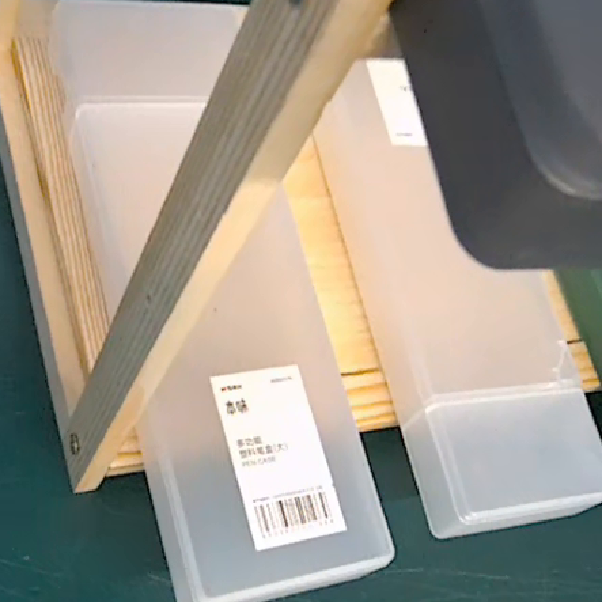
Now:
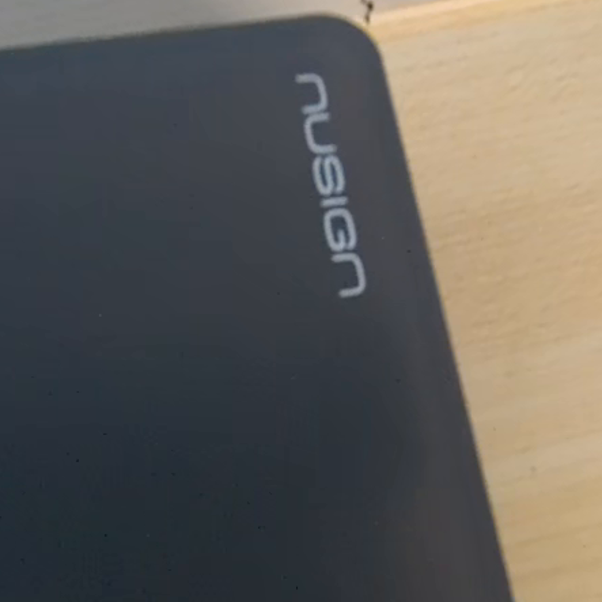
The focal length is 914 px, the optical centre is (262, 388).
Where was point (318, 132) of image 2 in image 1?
out of view
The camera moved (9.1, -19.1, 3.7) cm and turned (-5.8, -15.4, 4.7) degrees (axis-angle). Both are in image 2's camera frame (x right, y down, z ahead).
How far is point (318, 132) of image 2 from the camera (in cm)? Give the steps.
In image 1: out of view, so can't triangulate
Depth ≈ 10.9 cm
